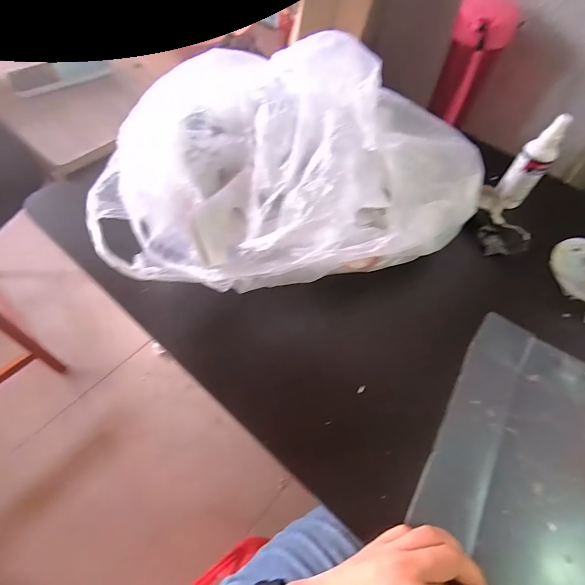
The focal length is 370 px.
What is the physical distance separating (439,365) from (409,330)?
0.219 ft

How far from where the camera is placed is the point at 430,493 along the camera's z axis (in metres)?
0.335

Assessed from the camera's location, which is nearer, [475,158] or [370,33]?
[475,158]

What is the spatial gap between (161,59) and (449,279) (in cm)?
64.1

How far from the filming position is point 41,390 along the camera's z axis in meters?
1.018

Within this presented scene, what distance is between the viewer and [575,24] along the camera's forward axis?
1.518ft

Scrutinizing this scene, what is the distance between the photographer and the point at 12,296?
4.204 feet

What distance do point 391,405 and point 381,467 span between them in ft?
0.304

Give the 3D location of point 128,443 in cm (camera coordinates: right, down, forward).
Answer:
(-47.2, 43.5, 106.5)

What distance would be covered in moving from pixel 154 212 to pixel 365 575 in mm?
398

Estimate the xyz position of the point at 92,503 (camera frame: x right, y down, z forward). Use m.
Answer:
(-0.519, 0.549, 0.960)

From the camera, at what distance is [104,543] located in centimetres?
93.2

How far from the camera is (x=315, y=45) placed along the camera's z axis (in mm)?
369

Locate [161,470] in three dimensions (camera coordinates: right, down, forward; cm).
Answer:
(-37.9, 51.3, 106.6)

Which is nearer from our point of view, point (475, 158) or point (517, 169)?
point (475, 158)

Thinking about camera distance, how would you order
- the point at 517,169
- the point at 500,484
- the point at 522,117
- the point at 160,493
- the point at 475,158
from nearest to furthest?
the point at 500,484
the point at 475,158
the point at 517,169
the point at 522,117
the point at 160,493

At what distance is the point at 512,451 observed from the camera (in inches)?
14.14

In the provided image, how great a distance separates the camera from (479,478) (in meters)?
0.343

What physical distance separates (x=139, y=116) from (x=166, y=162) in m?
0.052

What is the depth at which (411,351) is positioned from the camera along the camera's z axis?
58.0cm

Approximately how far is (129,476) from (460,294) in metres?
0.995

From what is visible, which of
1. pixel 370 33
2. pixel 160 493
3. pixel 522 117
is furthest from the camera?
pixel 160 493

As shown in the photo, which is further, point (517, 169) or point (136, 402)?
point (136, 402)
